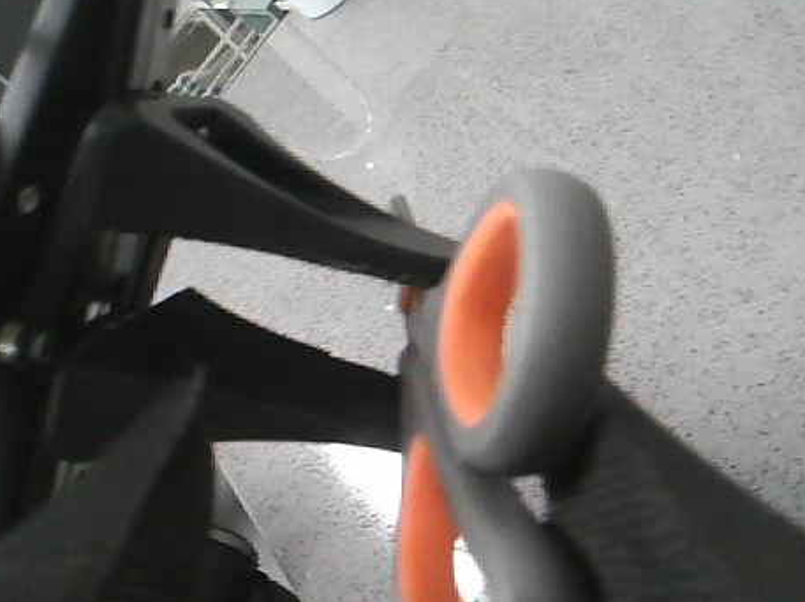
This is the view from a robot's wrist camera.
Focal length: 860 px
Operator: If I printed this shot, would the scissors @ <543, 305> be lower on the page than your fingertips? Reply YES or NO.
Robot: NO.
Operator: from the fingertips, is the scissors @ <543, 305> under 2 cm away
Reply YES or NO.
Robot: NO.
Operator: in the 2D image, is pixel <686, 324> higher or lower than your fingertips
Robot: Higher.
